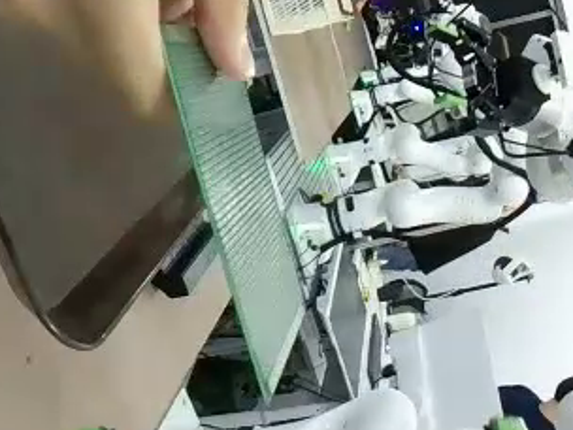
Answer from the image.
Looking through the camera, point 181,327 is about 89.9 cm away.
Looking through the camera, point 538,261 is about 511.8 cm away.
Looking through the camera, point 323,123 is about 216.0 cm away.
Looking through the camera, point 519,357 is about 417.0 cm away.
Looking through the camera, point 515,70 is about 81.7 cm away.
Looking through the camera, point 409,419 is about 96.9 cm away.
